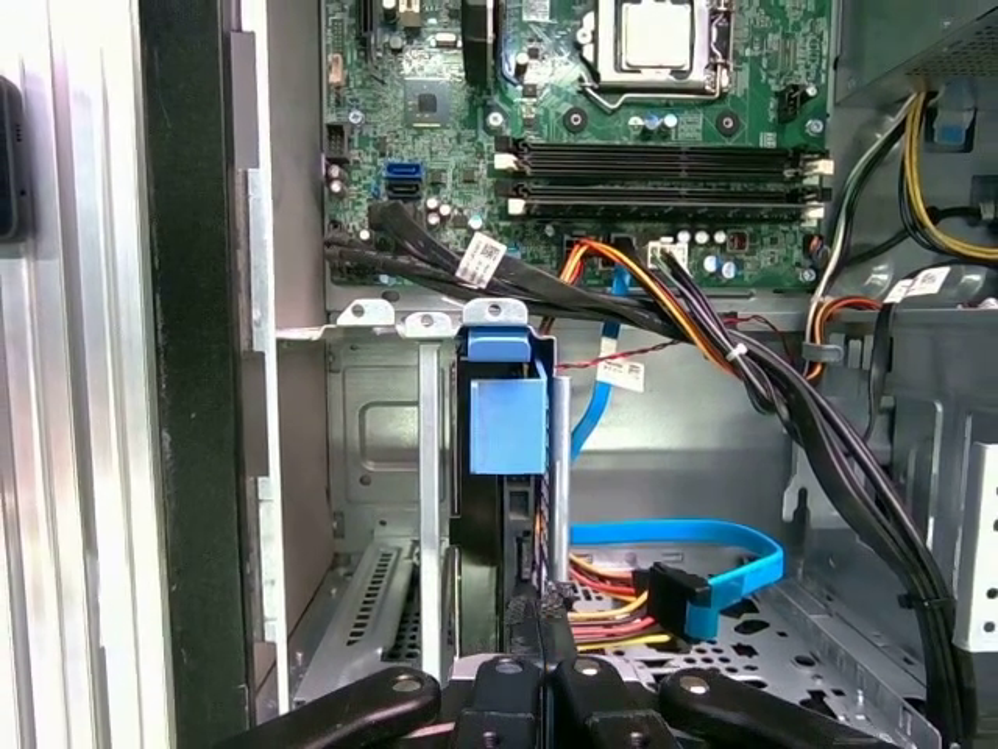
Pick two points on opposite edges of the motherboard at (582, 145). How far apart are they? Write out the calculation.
Actual size ≈ 24.0 cm
Edges: (326, 145), (824, 145)
Size in pixels = 824 - 326 = 498 px
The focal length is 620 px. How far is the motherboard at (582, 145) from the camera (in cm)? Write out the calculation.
Depth = focal length * actual size / size in pixels = 620 * 24.0 / 498 = 29.9 cm
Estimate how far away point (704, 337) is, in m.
0.252
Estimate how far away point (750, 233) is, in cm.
30.4
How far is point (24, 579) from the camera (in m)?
0.329
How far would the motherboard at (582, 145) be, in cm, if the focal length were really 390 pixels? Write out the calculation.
Depth = focal length * actual size / size in pixels = 390 * 24.0 / 498 = 18.8 cm
